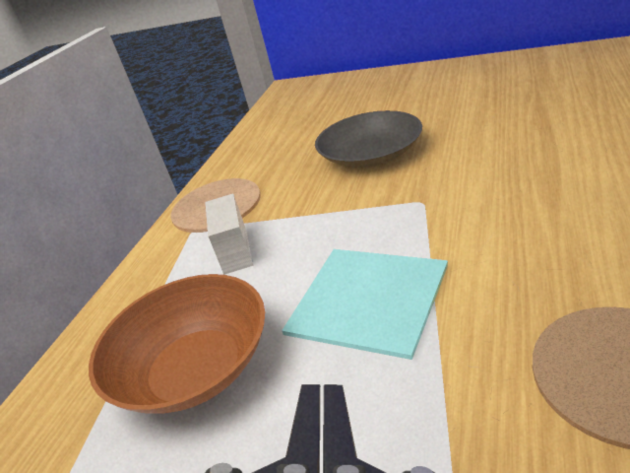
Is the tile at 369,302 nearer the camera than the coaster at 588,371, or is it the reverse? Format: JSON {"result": "coaster"}
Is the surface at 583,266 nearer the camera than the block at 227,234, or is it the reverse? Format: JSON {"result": "surface at 583,266"}
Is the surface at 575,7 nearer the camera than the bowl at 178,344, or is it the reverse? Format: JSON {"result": "bowl at 178,344"}
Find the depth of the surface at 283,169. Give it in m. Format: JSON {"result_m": 0.575}
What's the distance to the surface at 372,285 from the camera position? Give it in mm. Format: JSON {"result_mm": 385}
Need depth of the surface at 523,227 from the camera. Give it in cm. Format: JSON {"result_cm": 40.9}
